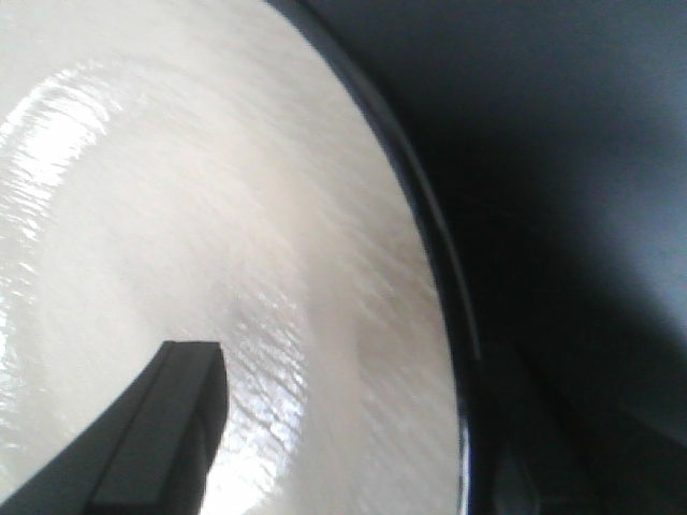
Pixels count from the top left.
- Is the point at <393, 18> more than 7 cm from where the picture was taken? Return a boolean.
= true
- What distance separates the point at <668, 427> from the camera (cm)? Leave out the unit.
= 10.1
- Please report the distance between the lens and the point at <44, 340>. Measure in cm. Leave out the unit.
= 19.3
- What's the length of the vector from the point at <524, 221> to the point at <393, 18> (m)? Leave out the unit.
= 0.055
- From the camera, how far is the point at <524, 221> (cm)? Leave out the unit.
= 11.1
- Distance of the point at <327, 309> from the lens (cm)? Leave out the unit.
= 12.7
